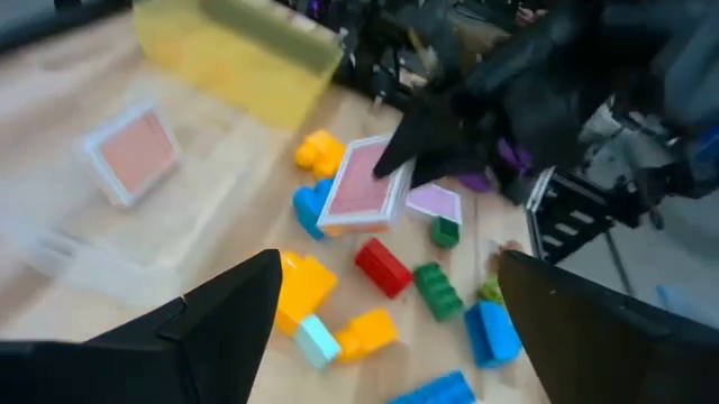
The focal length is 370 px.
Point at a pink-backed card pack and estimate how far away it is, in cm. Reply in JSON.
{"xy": [130, 147], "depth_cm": 33.7}
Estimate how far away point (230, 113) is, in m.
0.498
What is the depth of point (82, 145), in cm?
30.0
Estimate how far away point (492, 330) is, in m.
0.389
